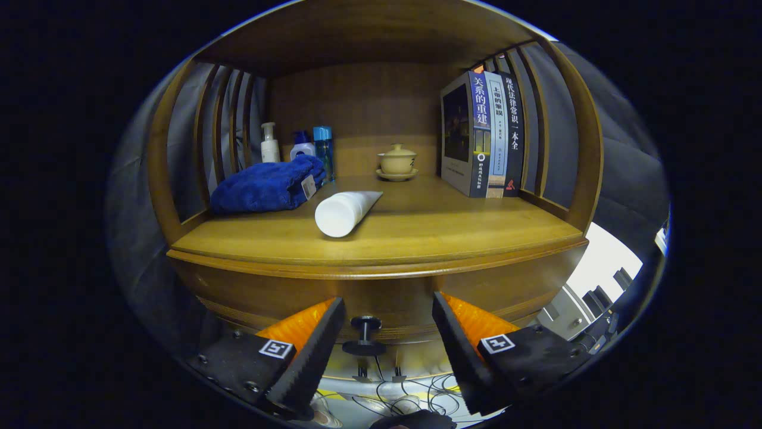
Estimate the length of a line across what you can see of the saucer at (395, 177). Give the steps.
Physical size ≈ 8.3 cm
Edges: (378, 175), (416, 174)
Size in pixels = sqrt((416 - 378)^2 + (175 - 174)^2) = 38 px
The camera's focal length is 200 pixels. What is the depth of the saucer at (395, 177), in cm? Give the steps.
Distance = focal length * physical size / size in pixels = 200 * 8.3 / 38 = 43.7 cm
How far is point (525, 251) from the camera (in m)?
0.146
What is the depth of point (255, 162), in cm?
39.0
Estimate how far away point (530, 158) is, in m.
0.256
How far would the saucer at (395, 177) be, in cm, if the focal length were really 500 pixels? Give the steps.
Distance = focal length * physical size / size in pixels = 500 * 8.3 / 38 = 109.2 cm
